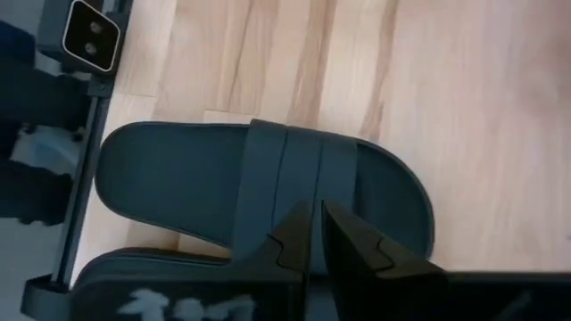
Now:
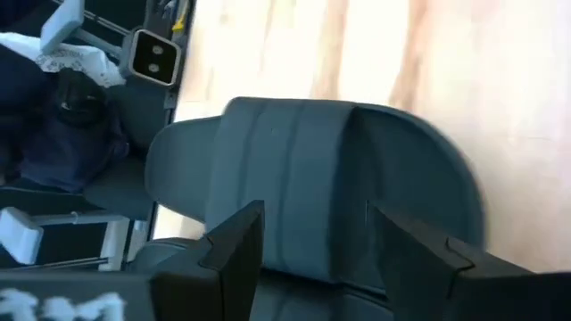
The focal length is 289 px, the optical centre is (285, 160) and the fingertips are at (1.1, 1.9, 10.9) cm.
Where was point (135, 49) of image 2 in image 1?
[69, 21]
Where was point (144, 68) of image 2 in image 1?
[80, 46]
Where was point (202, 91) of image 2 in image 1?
[153, 85]
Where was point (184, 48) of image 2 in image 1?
[123, 30]
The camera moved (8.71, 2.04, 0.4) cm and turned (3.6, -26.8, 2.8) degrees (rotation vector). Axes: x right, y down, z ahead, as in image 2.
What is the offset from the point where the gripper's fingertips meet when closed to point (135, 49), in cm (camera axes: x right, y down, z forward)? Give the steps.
Same point in image 1: (69, 21)
Lens distortion: small
Without the rotation = (69, 21) rotated by (-3.6, 26.8, -2.8) degrees = (232, 72)
Parallax in x = 232 - 135 = 97 px
Pixels from centre = 232 - 285 = -53 px
Depth = (focal length · move right - pixels from centre · move ahead) / parallax = (289 · 8.71 - (-53) · 0.4) / 97 = (2517.19 - (-21.2)) / 97 = 2538.39 / 97 = 26.2 cm
Right of the camera ≈ -13.8 cm
Down from the camera ≈ -10.2 cm
Offset = (right, down, depth) - fingertips = (-13.8, -10.2, 26.2) - (1.1, 1.9, 10.9) = (-14.9, -12.1, 15.3) cm
If I closed now, would that point be between the fingertips? no
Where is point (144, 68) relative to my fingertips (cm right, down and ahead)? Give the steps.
Same point in image 1: (80, 46)
Lens distortion: small
Without the rotation = (80, 46) rotated by (-3.6, 26.8, -2.8) degrees = (240, 90)
Parallax in x = 240 - 144 = 96 px
Pixels from centre = 240 - 285 = -45 px
Depth = (focal length · move right - pixels from centre · move ahead) / parallax = (289 · 8.71 - (-45) · 0.4) / 96 = (2517.19 - (-18)) / 96 = 2535.19 / 96 = 26.4 cm
Right of the camera ≈ -13.0 cm
Down from the camera ≈ -8.6 cm
Offset = (right, down, depth) - fingertips = (-13.0, -8.6, 26.4) - (1.1, 1.9, 10.9) = (-14.1, -10.5, 15.5) cm
If I closed now, would that point be between the fingertips? no
